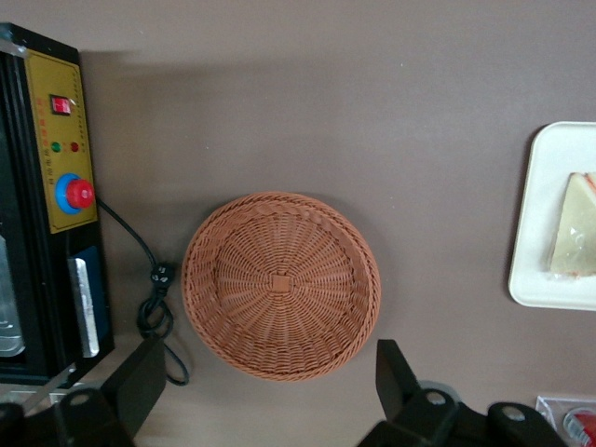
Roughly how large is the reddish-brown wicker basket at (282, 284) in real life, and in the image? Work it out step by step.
Actual size ≈ 29.0 cm
Edges: (201, 226), (361, 346)
Size in pixels = sqrt((361 - 201)^2 + (346 - 226)^2) = 200 px
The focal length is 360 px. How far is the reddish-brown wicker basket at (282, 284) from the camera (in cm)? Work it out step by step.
Depth = focal length * actual size / size in pixels = 360 * 29.0 / 200 = 52.2 cm
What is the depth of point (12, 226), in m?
0.452
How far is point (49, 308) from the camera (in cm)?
48.3
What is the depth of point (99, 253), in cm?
58.0
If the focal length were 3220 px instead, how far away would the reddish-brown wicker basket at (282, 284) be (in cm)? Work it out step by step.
Depth = focal length * actual size / size in pixels = 3220 * 29.0 / 200 = 466.9 cm
